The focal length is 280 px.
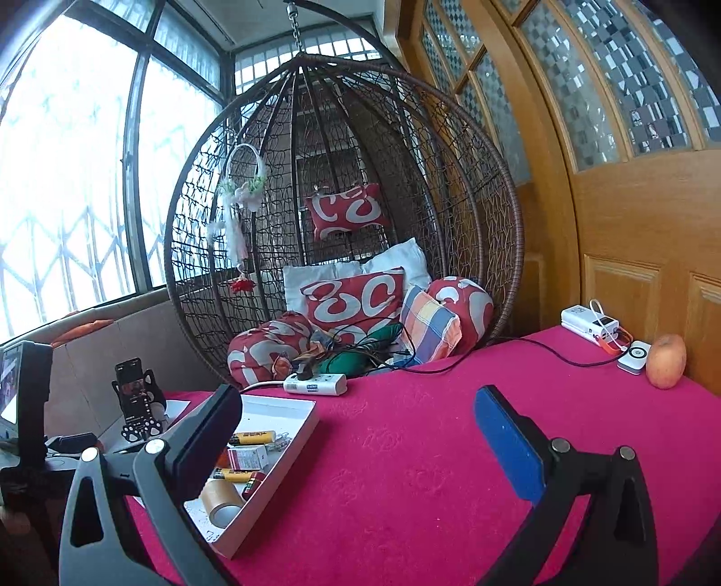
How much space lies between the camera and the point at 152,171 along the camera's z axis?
0.877 meters

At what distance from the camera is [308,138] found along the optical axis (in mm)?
940

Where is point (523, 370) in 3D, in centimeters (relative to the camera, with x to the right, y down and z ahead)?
(30.9, 12.2, 44.1)

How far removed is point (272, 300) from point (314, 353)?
36.3 cm

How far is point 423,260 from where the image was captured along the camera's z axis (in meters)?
1.024

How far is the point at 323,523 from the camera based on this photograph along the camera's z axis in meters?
0.243

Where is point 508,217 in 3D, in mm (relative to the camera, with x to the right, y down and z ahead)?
(389, -227, 619)

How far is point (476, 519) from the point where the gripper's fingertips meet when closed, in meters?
0.235

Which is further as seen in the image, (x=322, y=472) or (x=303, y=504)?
(x=322, y=472)

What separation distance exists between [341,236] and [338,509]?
107.3cm

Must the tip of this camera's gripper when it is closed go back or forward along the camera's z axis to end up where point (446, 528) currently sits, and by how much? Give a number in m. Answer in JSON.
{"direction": "forward", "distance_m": 0.077}

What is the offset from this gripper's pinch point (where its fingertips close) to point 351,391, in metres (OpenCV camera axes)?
(-0.014, 0.135, 0.407)

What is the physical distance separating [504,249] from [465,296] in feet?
0.665

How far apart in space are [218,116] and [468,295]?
851 mm

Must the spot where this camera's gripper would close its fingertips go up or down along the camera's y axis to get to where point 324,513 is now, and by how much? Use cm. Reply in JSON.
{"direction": "down", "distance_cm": 21.0}

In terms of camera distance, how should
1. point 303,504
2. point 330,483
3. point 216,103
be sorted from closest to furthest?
1. point 303,504
2. point 330,483
3. point 216,103

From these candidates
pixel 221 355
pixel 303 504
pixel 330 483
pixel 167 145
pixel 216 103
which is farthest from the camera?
pixel 216 103

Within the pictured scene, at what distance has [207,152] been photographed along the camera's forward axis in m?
0.675

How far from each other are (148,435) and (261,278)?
0.738 m

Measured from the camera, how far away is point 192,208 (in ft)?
2.435

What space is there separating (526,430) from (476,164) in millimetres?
816

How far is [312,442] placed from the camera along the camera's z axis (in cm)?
39.8

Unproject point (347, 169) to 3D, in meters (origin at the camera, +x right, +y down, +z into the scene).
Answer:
(-0.044, -0.562, 1.060)

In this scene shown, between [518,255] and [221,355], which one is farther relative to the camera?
[221,355]

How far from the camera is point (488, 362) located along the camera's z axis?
0.507m

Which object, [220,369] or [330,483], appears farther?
[220,369]

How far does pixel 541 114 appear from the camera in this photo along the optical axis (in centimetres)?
43.9
